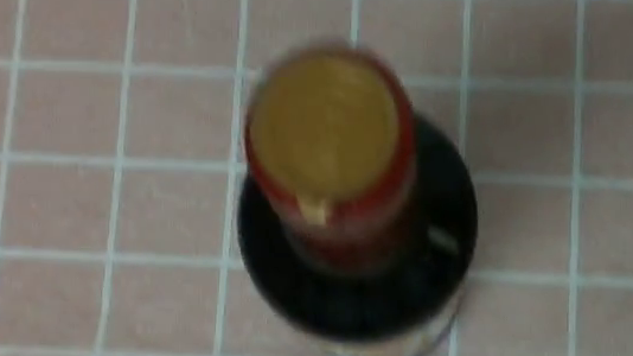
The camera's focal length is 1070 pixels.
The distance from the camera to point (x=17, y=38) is 47.9 cm.
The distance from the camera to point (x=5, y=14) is 48.2 cm.
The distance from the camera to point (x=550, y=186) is 44.2 cm.
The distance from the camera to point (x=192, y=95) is 46.6 cm.
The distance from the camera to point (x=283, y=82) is 19.4 cm.
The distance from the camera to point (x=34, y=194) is 46.3 cm.
